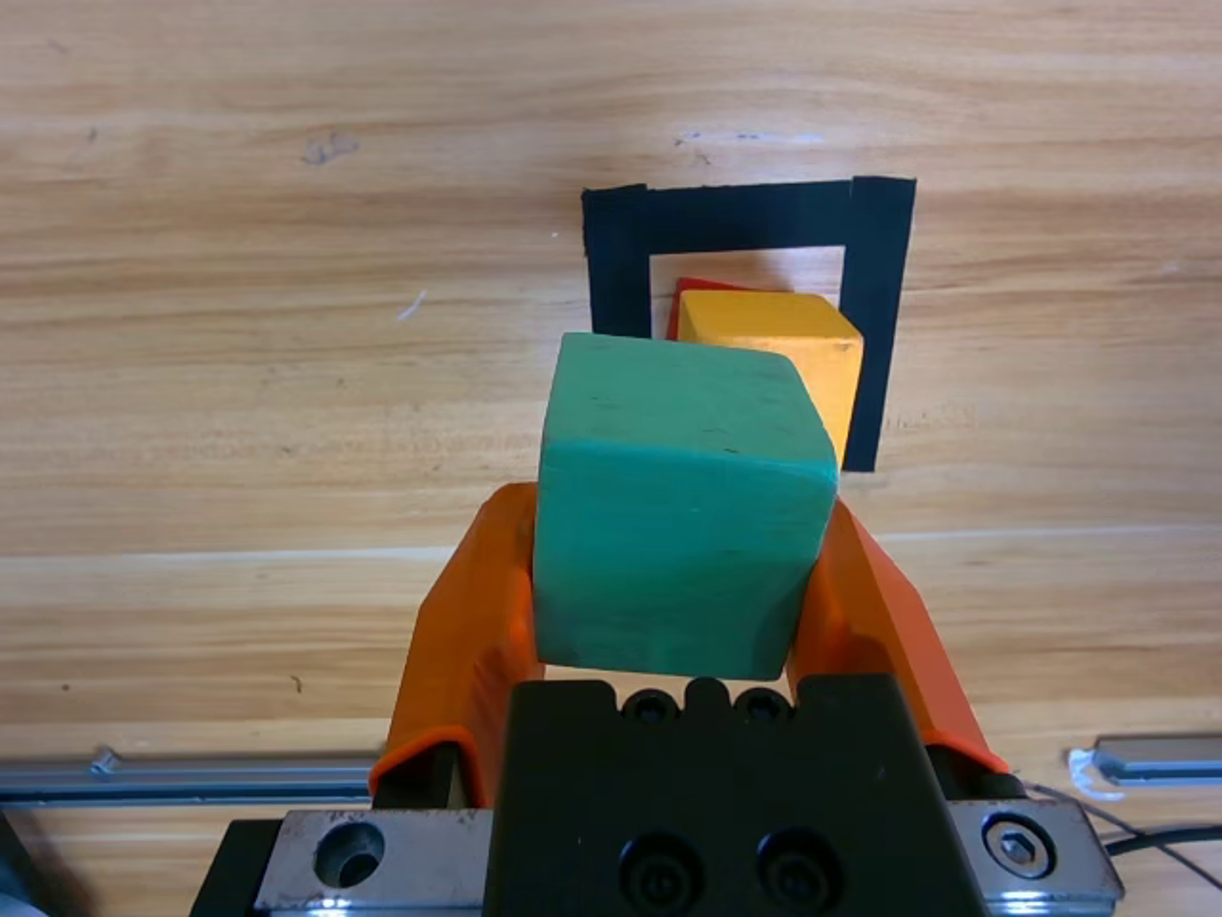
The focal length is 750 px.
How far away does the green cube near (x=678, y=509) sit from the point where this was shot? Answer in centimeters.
around 10.7 cm
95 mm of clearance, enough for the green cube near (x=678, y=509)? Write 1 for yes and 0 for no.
1
